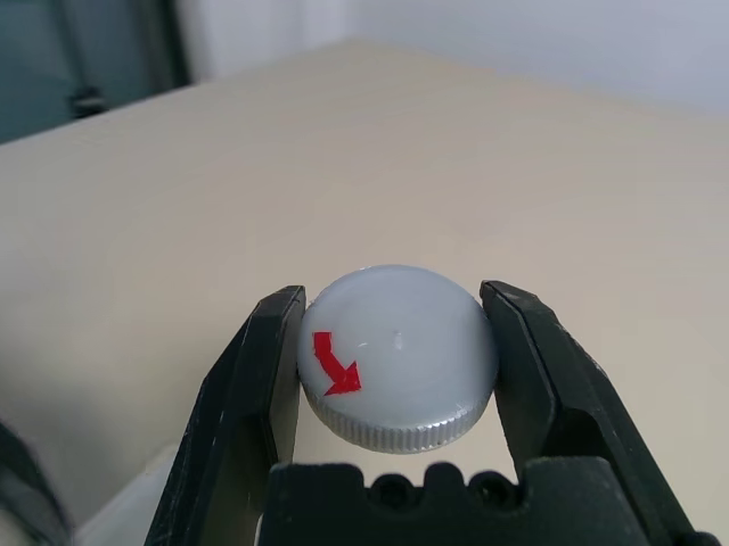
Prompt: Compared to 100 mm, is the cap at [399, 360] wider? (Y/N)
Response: N

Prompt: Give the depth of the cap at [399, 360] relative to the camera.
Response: around 103 mm

